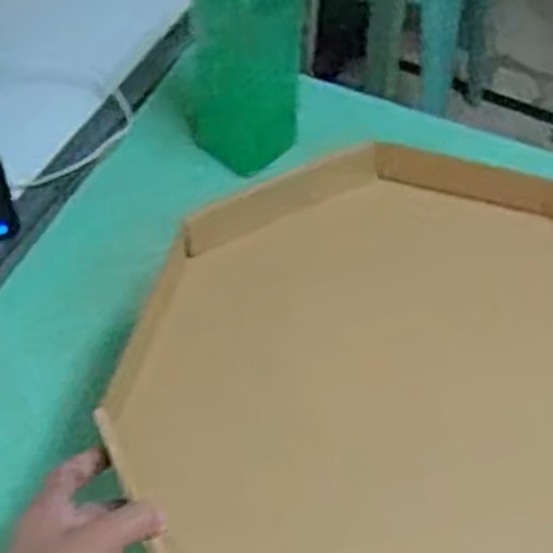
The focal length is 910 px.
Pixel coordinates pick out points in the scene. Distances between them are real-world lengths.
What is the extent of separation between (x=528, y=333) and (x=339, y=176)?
234 millimetres

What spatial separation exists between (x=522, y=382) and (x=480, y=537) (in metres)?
0.150

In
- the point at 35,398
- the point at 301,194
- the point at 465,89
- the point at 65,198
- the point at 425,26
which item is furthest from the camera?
the point at 465,89

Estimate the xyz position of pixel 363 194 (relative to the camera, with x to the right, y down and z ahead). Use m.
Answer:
(0.064, -0.060, 0.674)

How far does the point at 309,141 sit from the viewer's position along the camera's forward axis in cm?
90.9

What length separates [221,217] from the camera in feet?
2.070

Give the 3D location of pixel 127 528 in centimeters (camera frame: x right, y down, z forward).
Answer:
(-7.9, 13.4, 47.4)

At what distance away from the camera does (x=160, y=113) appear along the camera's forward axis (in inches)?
35.91

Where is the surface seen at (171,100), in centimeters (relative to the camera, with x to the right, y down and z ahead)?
(-10.4, -17.3, 92.6)

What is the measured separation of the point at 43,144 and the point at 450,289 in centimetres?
39.6

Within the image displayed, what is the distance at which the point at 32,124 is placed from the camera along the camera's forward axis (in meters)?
0.867

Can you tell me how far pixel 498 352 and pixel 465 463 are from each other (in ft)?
0.352

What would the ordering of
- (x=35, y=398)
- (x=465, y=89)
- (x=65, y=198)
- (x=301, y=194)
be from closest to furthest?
(x=301, y=194), (x=35, y=398), (x=65, y=198), (x=465, y=89)

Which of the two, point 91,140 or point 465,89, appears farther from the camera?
point 465,89

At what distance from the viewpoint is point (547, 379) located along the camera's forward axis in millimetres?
776

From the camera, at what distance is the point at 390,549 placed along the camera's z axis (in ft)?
2.641

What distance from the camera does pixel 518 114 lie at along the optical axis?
198.4 cm

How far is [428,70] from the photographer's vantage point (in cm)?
174.7

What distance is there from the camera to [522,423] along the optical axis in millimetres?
790

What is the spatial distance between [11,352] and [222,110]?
0.291 meters

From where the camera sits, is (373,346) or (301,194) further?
(373,346)

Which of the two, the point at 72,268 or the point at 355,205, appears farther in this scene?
the point at 72,268

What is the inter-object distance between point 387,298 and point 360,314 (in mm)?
27
